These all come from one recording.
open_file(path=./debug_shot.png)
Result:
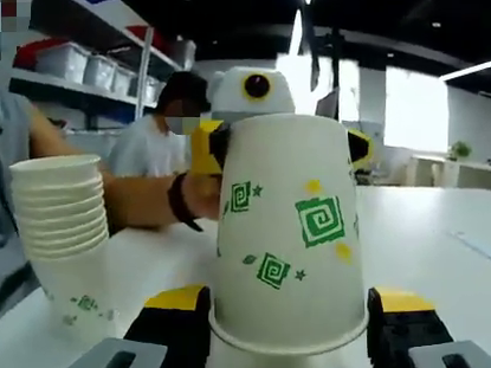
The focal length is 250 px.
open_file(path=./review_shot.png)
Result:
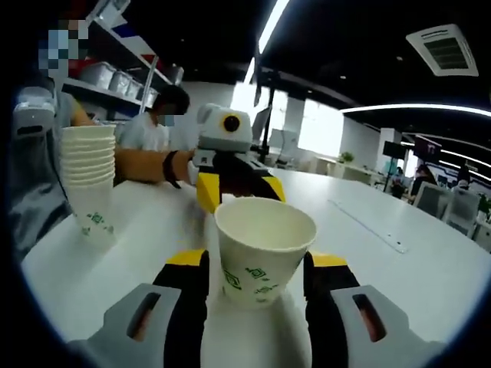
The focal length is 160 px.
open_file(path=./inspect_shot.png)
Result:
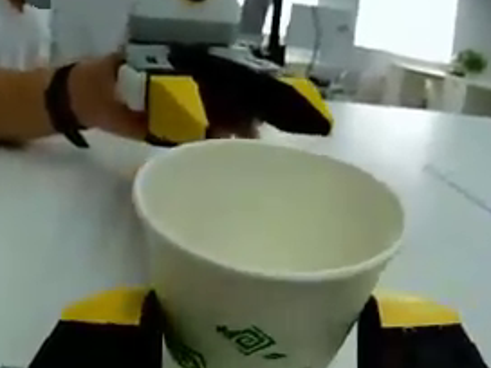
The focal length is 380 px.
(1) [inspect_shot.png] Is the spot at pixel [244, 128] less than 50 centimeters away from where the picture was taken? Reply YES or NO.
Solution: YES
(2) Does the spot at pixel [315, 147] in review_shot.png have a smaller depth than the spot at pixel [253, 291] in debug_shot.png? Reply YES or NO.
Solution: NO
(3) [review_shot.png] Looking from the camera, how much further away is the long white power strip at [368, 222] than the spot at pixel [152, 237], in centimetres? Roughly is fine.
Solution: 15
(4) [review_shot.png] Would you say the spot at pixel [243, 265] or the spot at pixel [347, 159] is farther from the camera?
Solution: spot at pixel [347, 159]
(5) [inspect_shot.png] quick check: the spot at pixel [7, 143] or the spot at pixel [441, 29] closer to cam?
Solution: spot at pixel [7, 143]
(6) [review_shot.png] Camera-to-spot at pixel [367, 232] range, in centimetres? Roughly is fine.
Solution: 27
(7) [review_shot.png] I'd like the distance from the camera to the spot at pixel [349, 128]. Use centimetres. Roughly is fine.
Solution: 511
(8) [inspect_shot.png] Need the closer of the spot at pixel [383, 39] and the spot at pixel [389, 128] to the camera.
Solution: spot at pixel [389, 128]
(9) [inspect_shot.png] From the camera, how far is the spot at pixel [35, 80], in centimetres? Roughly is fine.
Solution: 32
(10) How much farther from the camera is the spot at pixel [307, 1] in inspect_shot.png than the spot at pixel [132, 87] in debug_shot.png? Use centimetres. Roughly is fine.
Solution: 238
